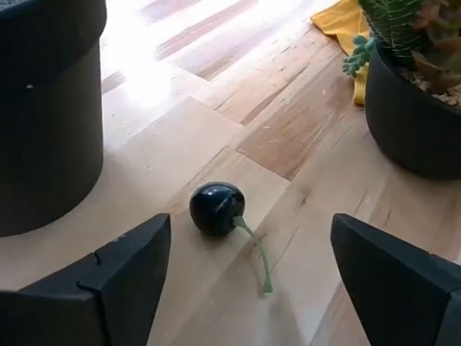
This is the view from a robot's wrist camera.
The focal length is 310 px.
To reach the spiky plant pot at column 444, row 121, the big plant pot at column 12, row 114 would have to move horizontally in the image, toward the right.
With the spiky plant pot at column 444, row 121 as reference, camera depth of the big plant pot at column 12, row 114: closer.
